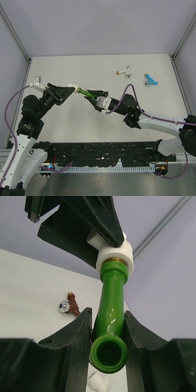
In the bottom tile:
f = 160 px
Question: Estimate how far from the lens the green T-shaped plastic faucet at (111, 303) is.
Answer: Roughly 12 centimetres.

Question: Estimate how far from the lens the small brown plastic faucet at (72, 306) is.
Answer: Roughly 52 centimetres.

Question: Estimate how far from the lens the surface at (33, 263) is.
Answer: Roughly 60 centimetres.

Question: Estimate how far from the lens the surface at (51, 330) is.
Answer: Roughly 45 centimetres.

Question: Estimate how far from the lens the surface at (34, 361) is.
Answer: Roughly 5 centimetres.

